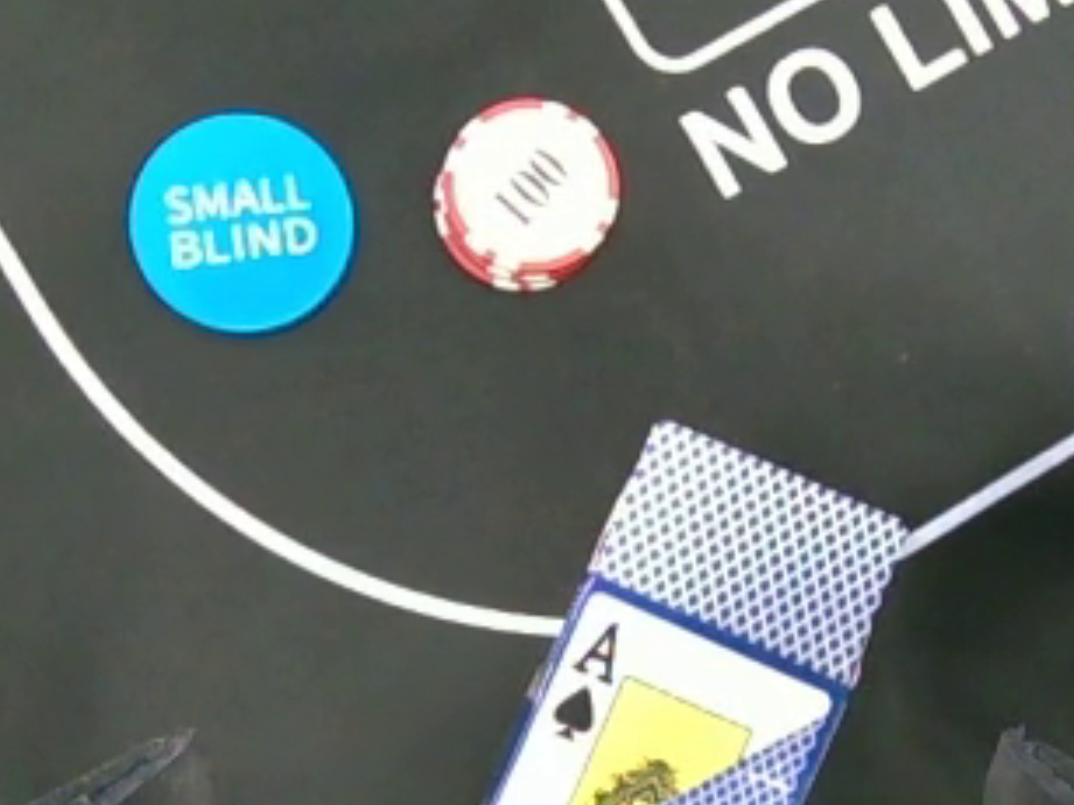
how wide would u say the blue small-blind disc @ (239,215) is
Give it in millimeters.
51 millimeters
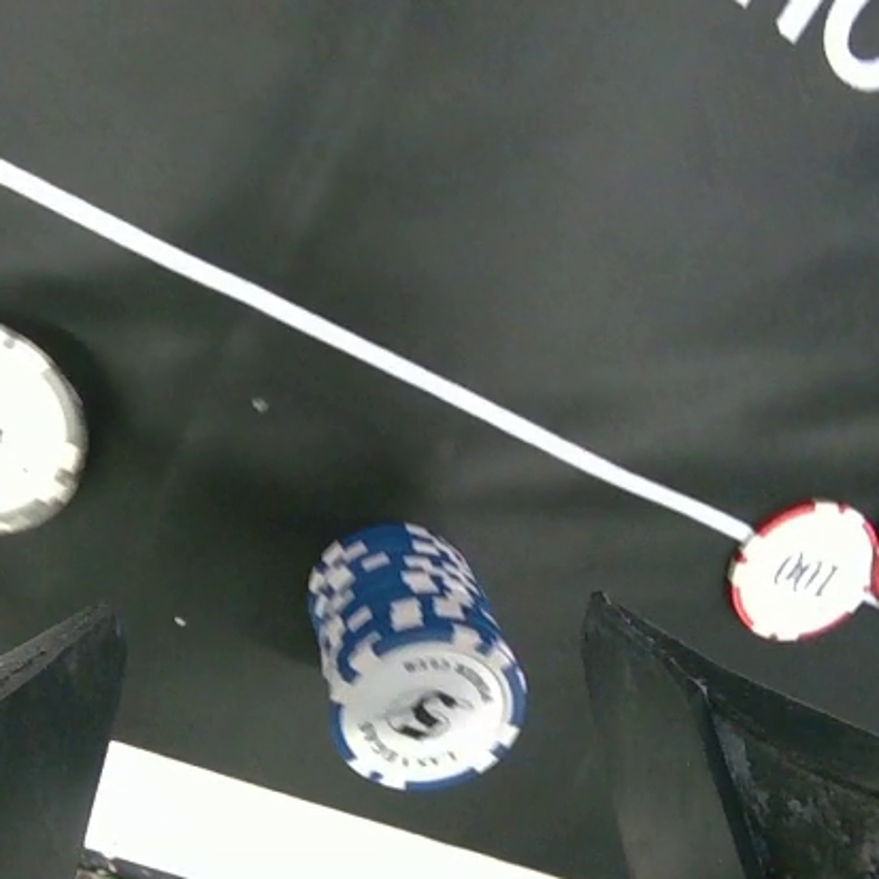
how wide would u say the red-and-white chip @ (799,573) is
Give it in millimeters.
40 millimeters
